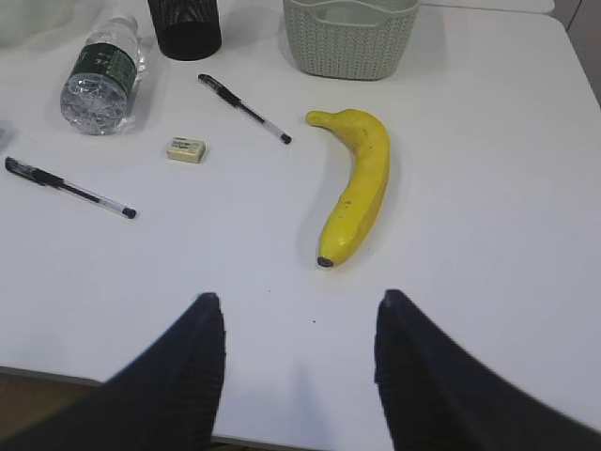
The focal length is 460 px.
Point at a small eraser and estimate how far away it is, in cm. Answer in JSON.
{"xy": [189, 150], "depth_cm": 45.6}
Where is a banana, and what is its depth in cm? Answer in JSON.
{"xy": [362, 132], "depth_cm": 44.2}
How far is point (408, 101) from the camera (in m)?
0.526
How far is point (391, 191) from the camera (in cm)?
44.0
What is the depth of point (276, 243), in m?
0.400
